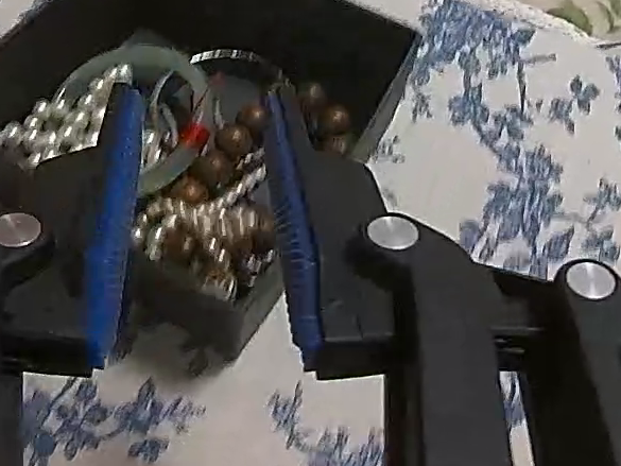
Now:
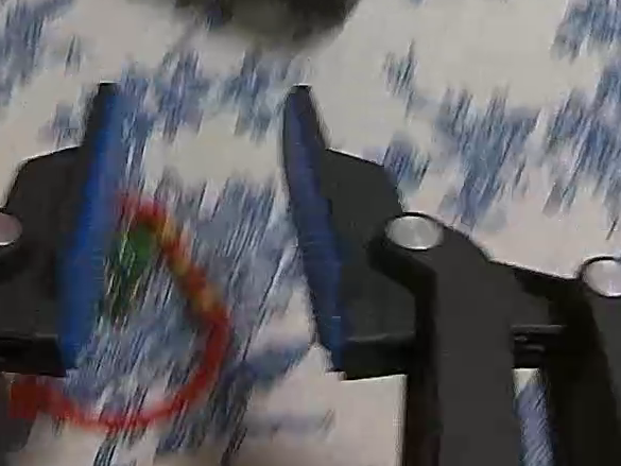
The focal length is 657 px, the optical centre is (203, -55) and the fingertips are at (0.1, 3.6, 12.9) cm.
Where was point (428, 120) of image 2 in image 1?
[305, 457]
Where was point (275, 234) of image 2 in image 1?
out of view
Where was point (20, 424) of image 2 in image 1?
out of view
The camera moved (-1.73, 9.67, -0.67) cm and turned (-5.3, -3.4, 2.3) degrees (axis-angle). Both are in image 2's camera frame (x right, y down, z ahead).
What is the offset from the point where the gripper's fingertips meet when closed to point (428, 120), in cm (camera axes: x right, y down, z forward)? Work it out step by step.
Match in image 1: (305, 457)
Lens distortion: too large to triangulate
Estimated depth: about 18.1 cm
Right of the camera: about 6.7 cm
Down from the camera: about 5.2 cm
From the fingertips = (right, down, depth) - fingertips = (6.7, 5.2, 18.1) - (0.1, 3.6, 12.9) = (6.6, 1.6, 5.2) cm
Would the fingertips close on that exact spot? no
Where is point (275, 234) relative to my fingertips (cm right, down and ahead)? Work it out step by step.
Match in image 1: out of view, so can't triangulate
Estimated depth: about 16.1 cm
Right of the camera: about 1.9 cm
Down from the camera: about 7.6 cm
From the fingertips = (right, down, depth) - fingertips = (1.9, 7.6, 16.1) - (0.1, 3.6, 12.9) = (1.8, 4.0, 3.2) cm
Would the fingertips close on that exact spot? no
